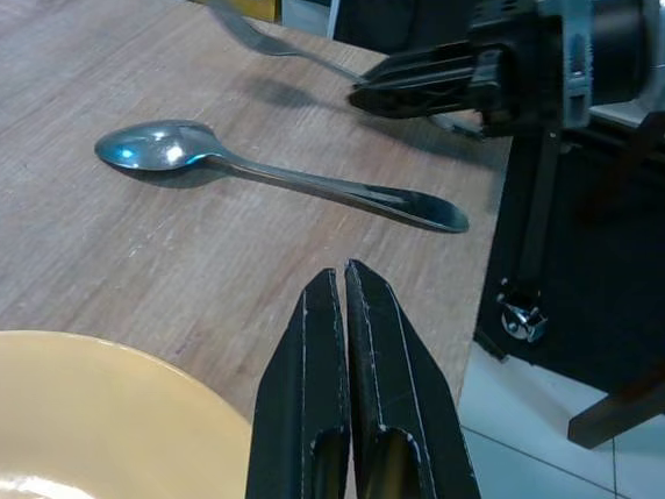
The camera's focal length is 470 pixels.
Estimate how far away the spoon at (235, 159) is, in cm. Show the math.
Physical span ≈ 17.2 cm
Opposite edges: (108, 134), (447, 201)
Apparent span = √((447 − 108)² + (201 − 134)²) = 346 px
Distance from the camera = focal length × physical span ÷ apparent span = 470 × 17.2 ÷ 346 = 23.4 cm
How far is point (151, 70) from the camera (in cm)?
29.2
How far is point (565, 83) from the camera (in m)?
0.20
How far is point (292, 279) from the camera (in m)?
0.19
